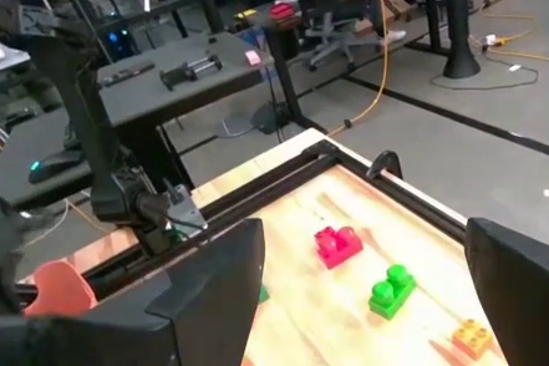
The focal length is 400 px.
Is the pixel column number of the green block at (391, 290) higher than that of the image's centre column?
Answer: yes
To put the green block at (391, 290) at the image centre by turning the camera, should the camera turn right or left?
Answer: right
